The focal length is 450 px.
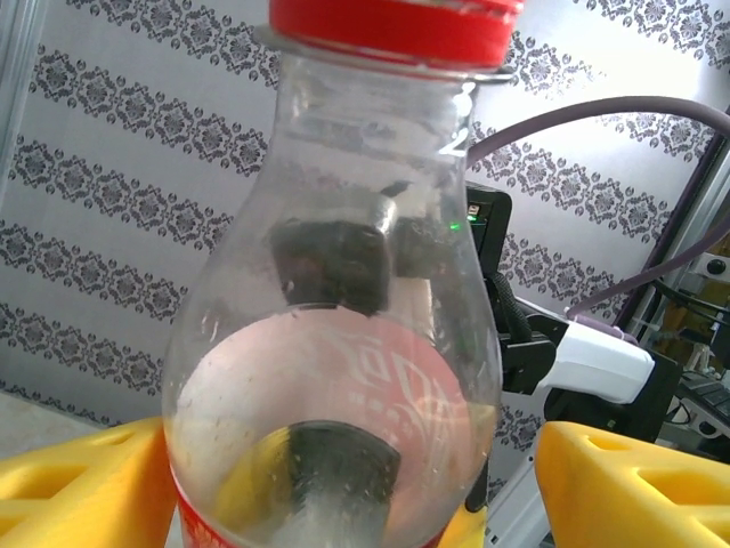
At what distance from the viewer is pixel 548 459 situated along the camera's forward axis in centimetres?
9.0

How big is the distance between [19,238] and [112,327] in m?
0.20

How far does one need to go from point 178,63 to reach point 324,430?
0.71 meters

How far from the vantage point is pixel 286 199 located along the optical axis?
0.07 metres

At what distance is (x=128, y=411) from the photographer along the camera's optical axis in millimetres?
759

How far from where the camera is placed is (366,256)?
7.2 centimetres

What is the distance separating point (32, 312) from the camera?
2.370ft

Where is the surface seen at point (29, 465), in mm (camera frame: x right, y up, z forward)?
(-52, -30, 70)

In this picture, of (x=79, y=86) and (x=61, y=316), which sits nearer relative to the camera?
(x=79, y=86)

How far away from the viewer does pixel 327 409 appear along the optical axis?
71 millimetres

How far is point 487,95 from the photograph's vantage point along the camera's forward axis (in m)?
0.66

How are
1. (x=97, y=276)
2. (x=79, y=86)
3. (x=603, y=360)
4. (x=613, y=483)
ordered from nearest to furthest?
(x=613, y=483)
(x=603, y=360)
(x=79, y=86)
(x=97, y=276)

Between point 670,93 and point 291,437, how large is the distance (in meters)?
0.82

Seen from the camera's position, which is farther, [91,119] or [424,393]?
[91,119]

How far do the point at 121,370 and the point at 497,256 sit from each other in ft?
2.28

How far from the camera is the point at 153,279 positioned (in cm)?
71.3

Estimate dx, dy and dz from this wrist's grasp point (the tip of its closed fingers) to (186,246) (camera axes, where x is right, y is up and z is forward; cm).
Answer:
(-26.9, 8.4, 60.8)

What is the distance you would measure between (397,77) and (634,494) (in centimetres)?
6.8

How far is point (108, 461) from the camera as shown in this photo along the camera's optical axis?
71 millimetres

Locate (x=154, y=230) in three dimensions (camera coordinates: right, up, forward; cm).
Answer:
(-31.6, 7.4, 69.6)

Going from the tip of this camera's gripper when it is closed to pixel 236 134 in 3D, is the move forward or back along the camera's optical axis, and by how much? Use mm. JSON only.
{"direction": "forward", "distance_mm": 572}

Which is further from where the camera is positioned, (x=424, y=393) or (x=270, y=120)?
(x=270, y=120)

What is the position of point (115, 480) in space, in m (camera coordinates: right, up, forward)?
(-0.037, -0.031, 0.069)

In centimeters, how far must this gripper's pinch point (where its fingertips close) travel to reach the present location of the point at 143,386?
76.4

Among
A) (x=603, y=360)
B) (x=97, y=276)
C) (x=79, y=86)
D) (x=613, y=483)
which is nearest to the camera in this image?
(x=613, y=483)

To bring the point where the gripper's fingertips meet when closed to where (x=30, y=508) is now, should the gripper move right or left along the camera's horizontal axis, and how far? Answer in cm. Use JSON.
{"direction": "left", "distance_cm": 4.4}

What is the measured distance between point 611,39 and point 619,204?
241 millimetres
